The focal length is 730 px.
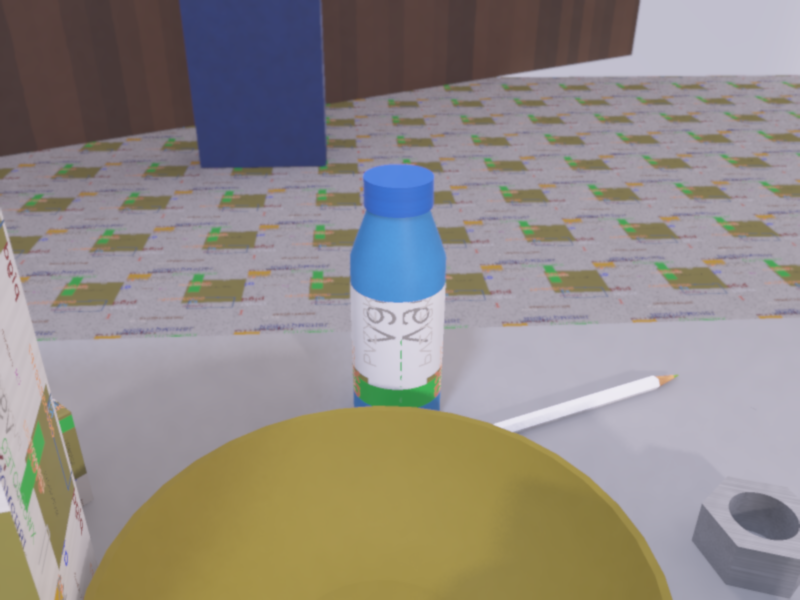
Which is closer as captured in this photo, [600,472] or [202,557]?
[202,557]

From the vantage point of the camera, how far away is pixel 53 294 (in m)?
2.059

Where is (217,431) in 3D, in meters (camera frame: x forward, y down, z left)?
(0.351, 0.063, 0.087)

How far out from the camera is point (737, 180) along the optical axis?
9.649 ft

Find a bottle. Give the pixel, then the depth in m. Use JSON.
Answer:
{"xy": [397, 292], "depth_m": 0.312}

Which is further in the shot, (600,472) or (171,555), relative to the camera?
(600,472)

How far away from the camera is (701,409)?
370 millimetres

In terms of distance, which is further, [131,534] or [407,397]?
[407,397]

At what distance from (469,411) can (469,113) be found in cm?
361.0

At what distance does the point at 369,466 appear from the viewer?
29.1 cm

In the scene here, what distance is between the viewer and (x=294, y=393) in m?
0.379

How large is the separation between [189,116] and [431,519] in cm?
354.2

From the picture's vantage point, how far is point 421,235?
30.9 centimetres

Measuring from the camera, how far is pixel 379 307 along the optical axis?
317 mm

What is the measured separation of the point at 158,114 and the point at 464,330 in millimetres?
3346

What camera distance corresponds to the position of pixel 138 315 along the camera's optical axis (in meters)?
1.961

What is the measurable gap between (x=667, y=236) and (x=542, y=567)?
236.6 cm

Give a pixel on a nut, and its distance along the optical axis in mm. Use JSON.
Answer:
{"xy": [747, 550], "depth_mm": 265}

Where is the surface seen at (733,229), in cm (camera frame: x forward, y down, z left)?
(250.5, -24.1, -113.9)
